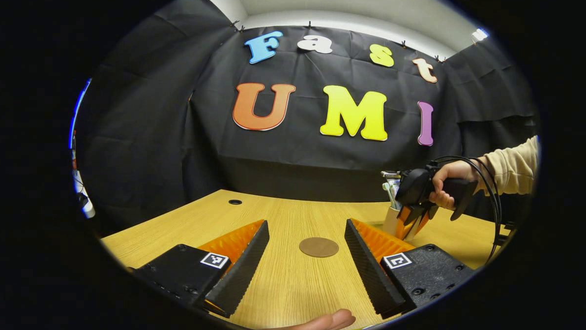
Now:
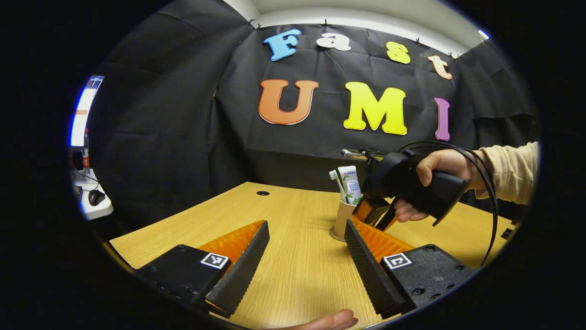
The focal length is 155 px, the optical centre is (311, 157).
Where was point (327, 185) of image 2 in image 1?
[300, 193]
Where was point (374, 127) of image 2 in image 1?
[352, 133]
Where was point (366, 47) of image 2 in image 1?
[348, 50]
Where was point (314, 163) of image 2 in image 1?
[288, 171]
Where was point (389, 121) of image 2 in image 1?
[368, 126]
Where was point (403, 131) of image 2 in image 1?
[384, 137]
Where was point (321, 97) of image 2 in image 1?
[297, 101]
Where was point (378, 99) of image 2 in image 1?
[357, 103]
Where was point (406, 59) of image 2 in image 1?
[390, 62]
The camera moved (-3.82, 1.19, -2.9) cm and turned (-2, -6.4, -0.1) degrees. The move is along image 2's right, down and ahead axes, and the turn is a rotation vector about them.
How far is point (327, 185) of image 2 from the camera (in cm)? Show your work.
In image 1: (300, 193)
Lens distortion: too large to triangulate
Depth by eye ≈ 73.2 cm
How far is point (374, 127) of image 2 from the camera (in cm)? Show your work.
In image 1: (352, 133)
Lens distortion: too large to triangulate
Depth by eye ≈ 74.1 cm
